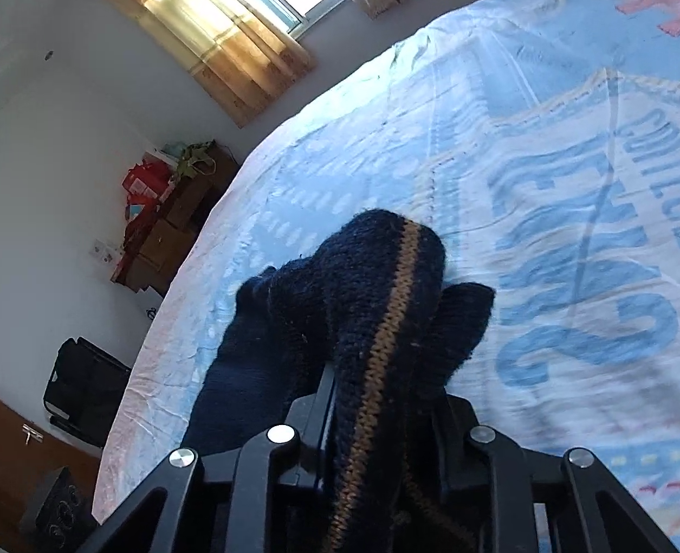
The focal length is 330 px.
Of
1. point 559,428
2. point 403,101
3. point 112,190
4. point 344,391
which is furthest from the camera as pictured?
point 112,190

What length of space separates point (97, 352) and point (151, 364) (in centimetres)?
156.6

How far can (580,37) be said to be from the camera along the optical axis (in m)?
0.242

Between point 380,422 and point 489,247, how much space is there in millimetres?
157

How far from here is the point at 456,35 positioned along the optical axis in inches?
20.81

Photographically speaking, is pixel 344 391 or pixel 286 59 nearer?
pixel 344 391

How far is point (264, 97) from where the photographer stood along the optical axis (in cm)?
192.5

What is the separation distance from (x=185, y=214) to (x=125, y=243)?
1.505 feet

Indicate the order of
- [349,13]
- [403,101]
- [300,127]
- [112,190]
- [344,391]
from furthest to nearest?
[112,190] → [349,13] → [300,127] → [403,101] → [344,391]

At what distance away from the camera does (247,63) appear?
1.749 m

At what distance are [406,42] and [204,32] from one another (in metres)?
1.568

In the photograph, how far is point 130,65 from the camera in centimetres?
185.4

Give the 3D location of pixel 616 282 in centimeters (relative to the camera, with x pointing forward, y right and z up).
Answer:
(12.2, 13.5, -0.2)

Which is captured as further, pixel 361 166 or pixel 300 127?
pixel 300 127

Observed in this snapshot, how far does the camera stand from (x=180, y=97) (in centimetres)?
205.7

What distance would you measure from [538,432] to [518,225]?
12.9 centimetres

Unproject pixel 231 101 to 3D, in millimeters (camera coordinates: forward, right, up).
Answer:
(1983, -770, 1191)

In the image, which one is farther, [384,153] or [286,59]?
[286,59]

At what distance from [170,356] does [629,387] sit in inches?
26.66

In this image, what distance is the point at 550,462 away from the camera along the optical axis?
61 mm

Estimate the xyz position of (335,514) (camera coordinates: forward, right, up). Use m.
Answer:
(0.067, -0.003, -0.058)

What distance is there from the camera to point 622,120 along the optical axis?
15.8 cm

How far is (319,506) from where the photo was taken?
0.216ft
